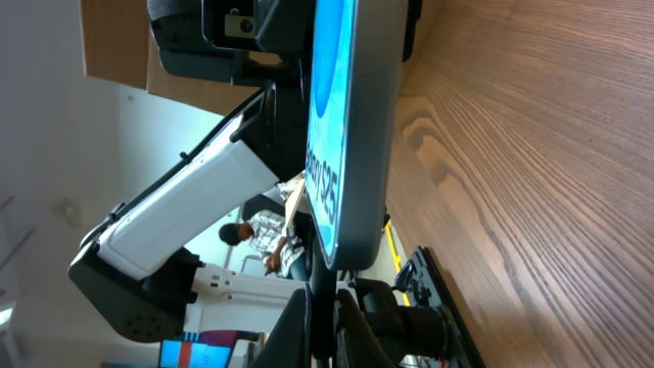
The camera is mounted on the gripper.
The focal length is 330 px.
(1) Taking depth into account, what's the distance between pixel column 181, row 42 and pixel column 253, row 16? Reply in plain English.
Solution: Just about 0.092 m.
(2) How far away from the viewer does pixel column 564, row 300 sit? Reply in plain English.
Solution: Pixel column 564, row 300 sits about 0.333 m away.
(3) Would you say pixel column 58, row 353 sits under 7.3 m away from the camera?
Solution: yes
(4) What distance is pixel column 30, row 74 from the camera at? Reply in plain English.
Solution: About 2.258 m.
